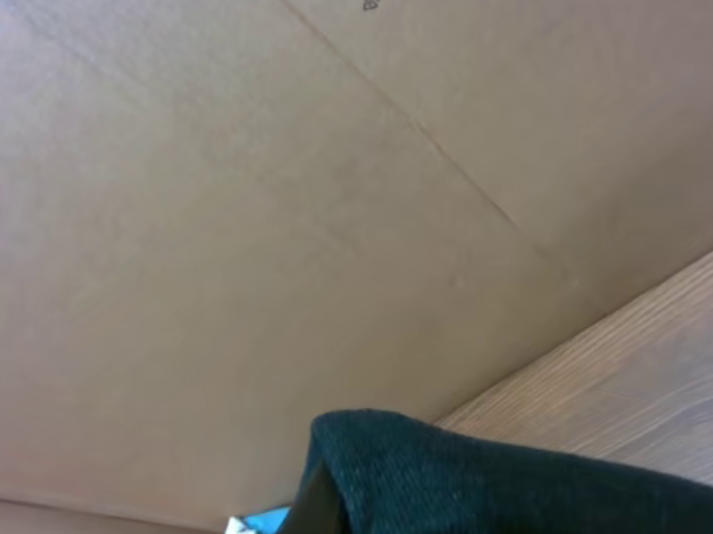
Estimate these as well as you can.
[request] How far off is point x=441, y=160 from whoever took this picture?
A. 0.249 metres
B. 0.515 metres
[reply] B.
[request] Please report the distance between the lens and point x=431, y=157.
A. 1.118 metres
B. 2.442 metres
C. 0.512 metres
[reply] C.
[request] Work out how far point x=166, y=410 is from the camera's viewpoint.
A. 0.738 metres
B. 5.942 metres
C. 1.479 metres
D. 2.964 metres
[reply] A.
